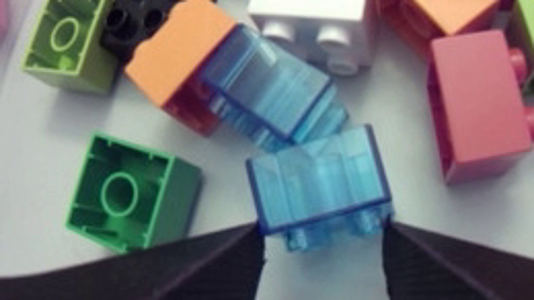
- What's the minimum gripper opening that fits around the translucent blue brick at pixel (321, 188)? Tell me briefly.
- The width across the translucent blue brick at pixel (321, 188) works out to 0.030 m.
